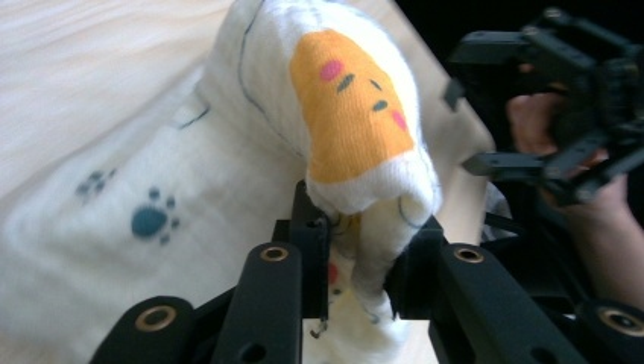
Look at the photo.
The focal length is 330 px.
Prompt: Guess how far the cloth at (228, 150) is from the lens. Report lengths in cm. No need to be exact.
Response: 16 cm

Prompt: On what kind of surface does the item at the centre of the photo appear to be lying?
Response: It is lying on a pale, light-coloured surface.

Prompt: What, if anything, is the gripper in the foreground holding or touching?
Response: A white patterned cloth.

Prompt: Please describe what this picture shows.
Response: The picture shows black gripper jaws pinching a white cloth printed with paw prints and an orange face over a pale surface, while another black gripper and part of a person's hand and arm appear blurred on the right.

